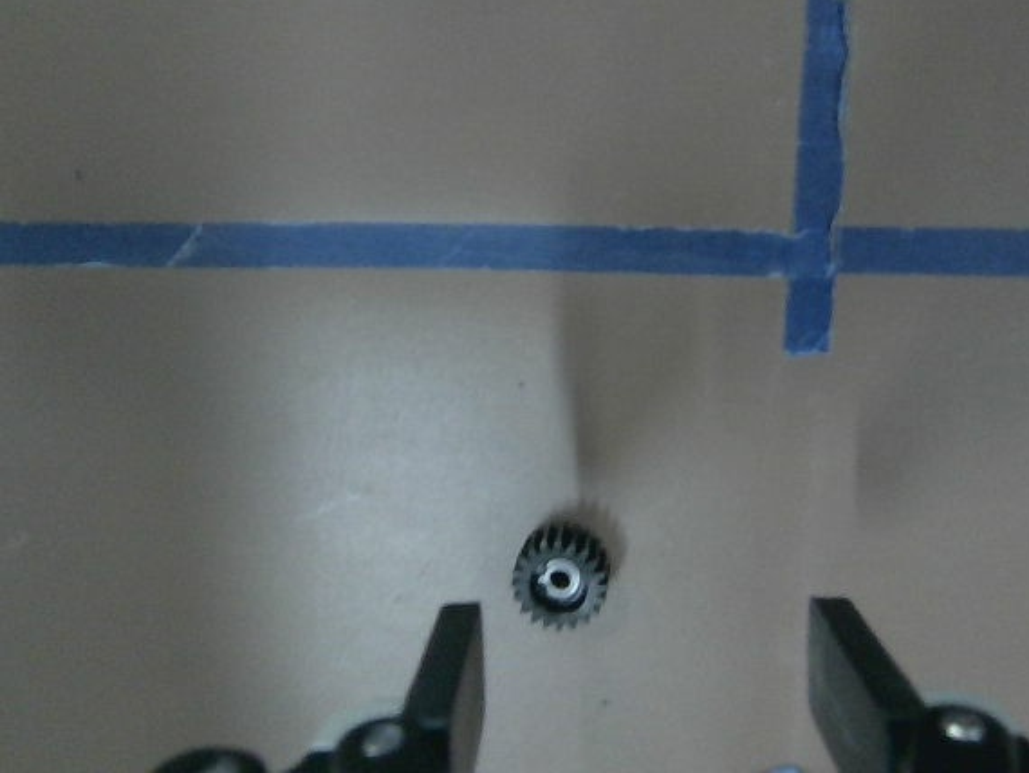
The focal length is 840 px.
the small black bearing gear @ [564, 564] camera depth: 19.1 centimeters
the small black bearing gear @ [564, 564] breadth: 2.2 centimeters
